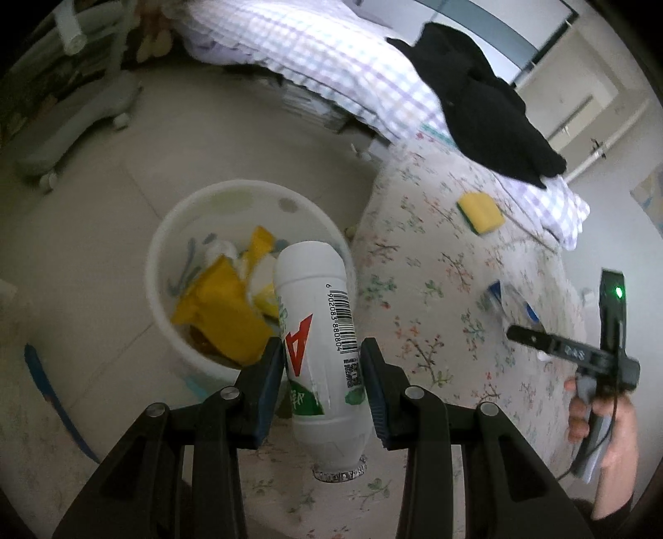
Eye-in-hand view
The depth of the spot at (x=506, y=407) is 22.5cm.
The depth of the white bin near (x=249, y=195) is 24.1cm.
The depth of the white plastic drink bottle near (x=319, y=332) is 9.8cm.
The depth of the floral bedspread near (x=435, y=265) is 26.8cm.
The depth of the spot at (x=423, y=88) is 40.5cm.
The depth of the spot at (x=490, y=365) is 23.8cm.
